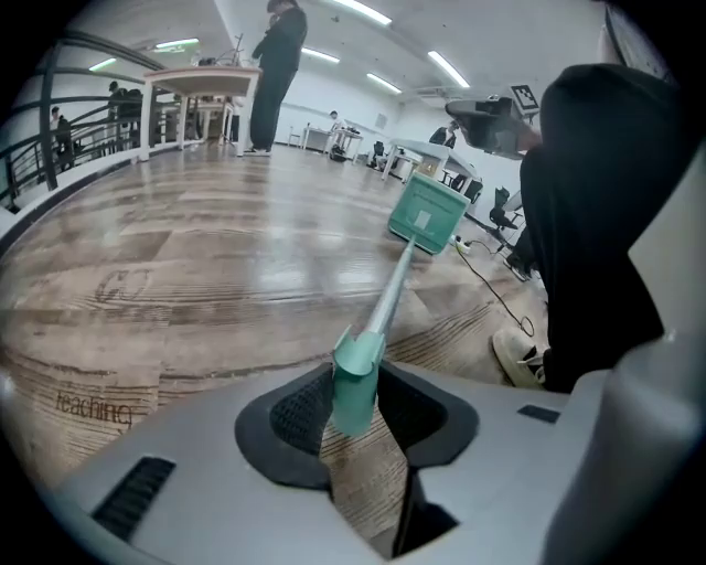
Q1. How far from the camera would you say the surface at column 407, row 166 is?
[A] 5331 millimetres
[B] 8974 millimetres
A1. A

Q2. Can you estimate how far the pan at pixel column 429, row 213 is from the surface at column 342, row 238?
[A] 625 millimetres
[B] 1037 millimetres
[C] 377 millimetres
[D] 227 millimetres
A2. C

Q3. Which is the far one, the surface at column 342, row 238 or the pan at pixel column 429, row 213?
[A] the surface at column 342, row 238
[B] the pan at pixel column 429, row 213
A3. B

